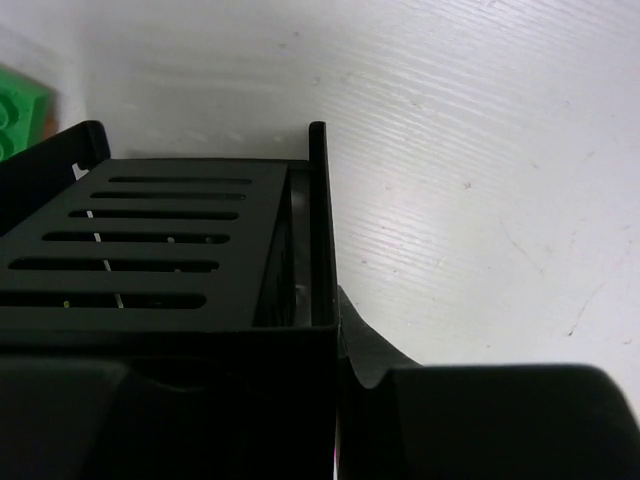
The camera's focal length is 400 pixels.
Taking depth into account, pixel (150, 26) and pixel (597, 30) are 6.9 inches apart.
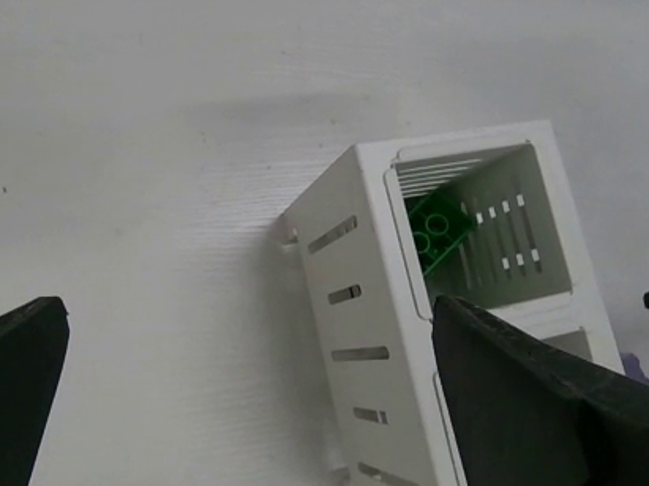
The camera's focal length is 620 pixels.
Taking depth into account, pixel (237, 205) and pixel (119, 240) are 3.0 inches apart.
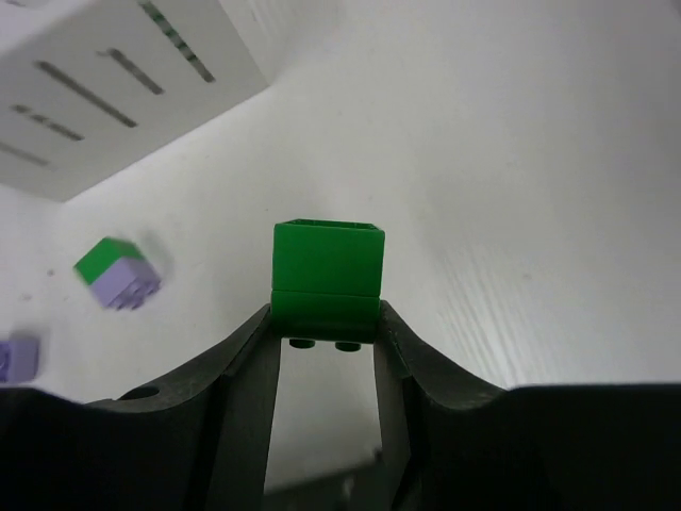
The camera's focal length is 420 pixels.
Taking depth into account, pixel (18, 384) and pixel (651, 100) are 19.0 inches apart.
